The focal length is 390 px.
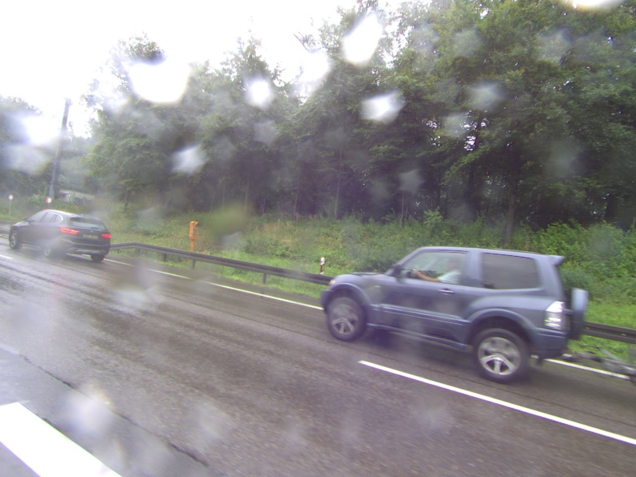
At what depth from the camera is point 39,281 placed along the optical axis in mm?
8927

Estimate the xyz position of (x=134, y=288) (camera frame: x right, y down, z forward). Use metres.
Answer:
(-4.40, 1.16, 9.61)

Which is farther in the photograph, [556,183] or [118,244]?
[556,183]

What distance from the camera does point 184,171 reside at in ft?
98.2

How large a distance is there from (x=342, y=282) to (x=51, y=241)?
31.9ft

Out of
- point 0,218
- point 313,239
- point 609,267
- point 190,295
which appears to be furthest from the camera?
point 0,218

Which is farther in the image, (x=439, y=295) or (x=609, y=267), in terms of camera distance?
(x=609, y=267)

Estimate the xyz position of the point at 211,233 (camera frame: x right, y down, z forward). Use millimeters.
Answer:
(-6129, -286, 22856)

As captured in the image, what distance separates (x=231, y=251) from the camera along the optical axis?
19.6 metres

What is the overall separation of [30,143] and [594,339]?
78.0 m

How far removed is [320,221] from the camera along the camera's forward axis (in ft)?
77.2

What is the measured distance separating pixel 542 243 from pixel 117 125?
93.3ft

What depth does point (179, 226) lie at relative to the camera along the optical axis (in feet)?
82.0

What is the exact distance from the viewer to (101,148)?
39153 millimetres

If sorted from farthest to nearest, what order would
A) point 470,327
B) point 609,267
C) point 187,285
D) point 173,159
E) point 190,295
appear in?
1. point 173,159
2. point 609,267
3. point 187,285
4. point 190,295
5. point 470,327

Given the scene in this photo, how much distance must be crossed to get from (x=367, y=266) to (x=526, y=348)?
987 centimetres

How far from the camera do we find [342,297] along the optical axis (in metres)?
12.9

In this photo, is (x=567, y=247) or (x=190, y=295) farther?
(x=567, y=247)

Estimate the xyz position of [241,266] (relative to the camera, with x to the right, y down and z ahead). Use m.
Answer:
(-2.89, 1.05, 14.98)

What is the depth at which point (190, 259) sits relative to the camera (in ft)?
55.6

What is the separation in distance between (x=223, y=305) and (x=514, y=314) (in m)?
5.97

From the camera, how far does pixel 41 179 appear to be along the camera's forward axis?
199ft

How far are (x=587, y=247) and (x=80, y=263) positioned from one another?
17.4m
